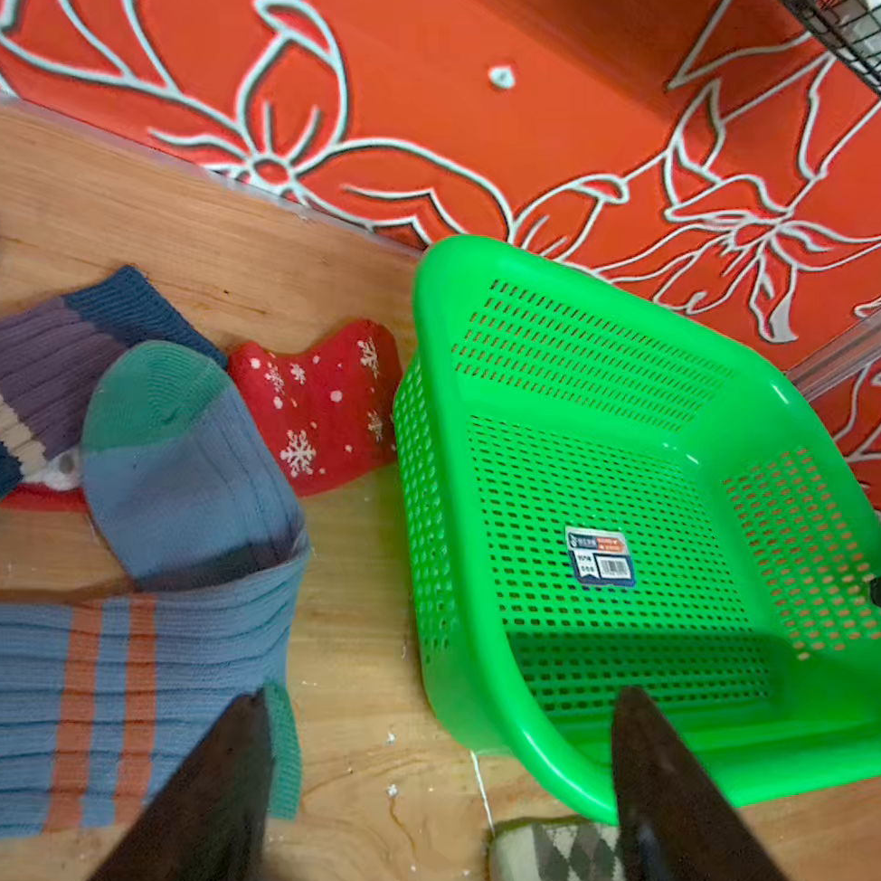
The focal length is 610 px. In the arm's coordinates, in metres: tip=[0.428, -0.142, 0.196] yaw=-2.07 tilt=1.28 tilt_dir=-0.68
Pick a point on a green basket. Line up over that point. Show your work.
Green basket: pixel (582, 410)
Spot straight below the gripper: (163, 868)
Gap right in the image ≈ 0.222 m
Gap up in the image ≈ 0.271 m
Image right, in the arm's axes = (cos(yaw), sin(yaw)) = (cos(-2.07), sin(-2.07)) = (-0.479, -0.878)
Image up, in the arm's axes = (-sin(yaw), cos(yaw)) = (0.878, -0.479)
Move = gap right × image right + gap up × image up = 0.222 × (-0.479, -0.878) + 0.271 × (0.878, -0.479) = (0.132, -0.325) m
Goal = tip + move = (0.428, -0.142) + (0.132, -0.325) = (0.560, -0.467) m
Length of the move = √(0.132² + (-0.325)²) = 0.351 m
Lined up before moving (within 0.02 m)? 0.351 ≥ 0.02, so no
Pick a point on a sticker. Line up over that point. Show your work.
Sticker: pixel (600, 549)
Spot straight below the gripper: (163, 868)
Gap right in the image ≈ 0.227 m
Gap up in the image ≈ 0.171 m
Image right, in the arm's axes = (cos(yaw), sin(yaw)) = (cos(-2.07), sin(-2.07)) = (-0.479, -0.878)
Image up, in the arm's axes = (-sin(yaw), cos(yaw)) = (0.878, -0.479)
Move = gap right × image right + gap up × image up = 0.227 × (-0.479, -0.878) + 0.171 × (0.878, -0.479) = (0.041, -0.281) m
Goal = tip + move = (0.428, -0.142) + (0.041, -0.281) = (0.469, -0.423) m
Length of the move = √(0.041² + (-0.281)²) = 0.284 m
Lined up before moving (within 0.02 m)? 0.284 ≥ 0.02, so no
